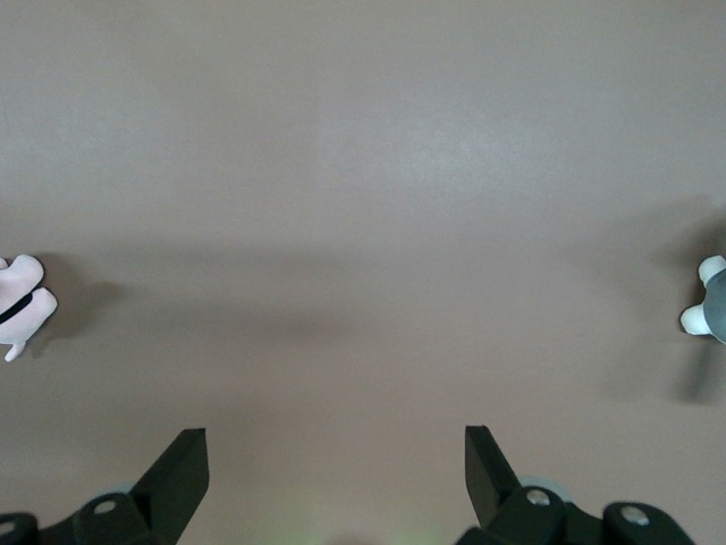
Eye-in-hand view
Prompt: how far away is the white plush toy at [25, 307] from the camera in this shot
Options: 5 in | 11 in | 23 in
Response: 23 in

